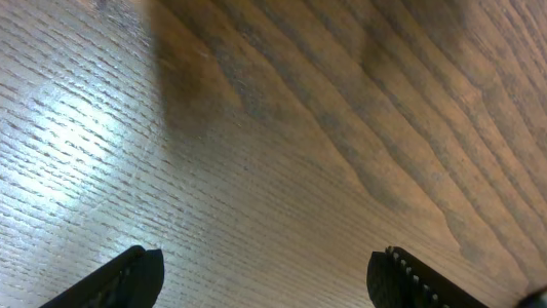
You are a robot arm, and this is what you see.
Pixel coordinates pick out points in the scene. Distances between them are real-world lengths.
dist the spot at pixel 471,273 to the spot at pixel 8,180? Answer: roughly 25.1 centimeters
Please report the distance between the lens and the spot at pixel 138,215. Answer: roughly 14.1 centimeters
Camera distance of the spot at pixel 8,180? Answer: roughly 12.3 centimeters
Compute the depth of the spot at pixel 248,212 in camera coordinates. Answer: roughly 15.4 centimeters
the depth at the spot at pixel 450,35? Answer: roughly 14.1 centimeters
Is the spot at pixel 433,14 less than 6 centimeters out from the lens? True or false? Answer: false
